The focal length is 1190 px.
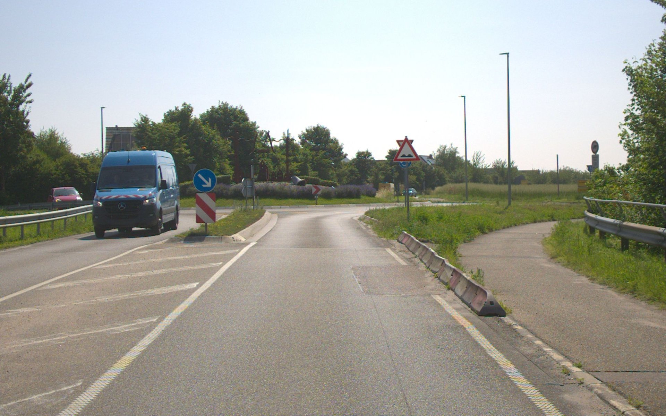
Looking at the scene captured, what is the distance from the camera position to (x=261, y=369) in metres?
9.63

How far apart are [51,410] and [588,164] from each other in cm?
7150

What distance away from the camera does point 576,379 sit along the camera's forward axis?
9208 millimetres

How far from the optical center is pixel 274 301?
1509 cm

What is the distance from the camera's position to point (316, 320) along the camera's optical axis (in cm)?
1289

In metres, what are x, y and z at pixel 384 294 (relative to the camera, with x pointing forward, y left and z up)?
(16.15, -0.73, -1.23)

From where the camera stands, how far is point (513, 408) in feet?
26.6

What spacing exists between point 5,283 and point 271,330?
23.7 ft

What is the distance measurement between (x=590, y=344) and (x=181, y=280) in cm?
815

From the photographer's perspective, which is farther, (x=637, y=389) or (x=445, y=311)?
(x=445, y=311)

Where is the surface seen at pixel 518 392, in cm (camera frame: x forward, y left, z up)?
(872, -138, -138)

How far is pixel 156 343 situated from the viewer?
11.1m

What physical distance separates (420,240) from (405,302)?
12.5m

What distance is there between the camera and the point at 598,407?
8064mm

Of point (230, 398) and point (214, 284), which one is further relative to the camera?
point (214, 284)

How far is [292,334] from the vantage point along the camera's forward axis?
1186cm

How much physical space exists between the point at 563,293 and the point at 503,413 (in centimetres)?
893

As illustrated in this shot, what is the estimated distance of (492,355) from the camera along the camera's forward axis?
1039cm

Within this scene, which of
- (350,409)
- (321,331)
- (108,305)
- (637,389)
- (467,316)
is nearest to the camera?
(350,409)

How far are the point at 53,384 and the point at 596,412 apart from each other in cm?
401

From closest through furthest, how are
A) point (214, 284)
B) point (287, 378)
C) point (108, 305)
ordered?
point (287, 378) → point (108, 305) → point (214, 284)

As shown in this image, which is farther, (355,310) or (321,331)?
(355,310)

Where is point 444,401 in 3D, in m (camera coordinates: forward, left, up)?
(8.40, -0.80, -1.39)
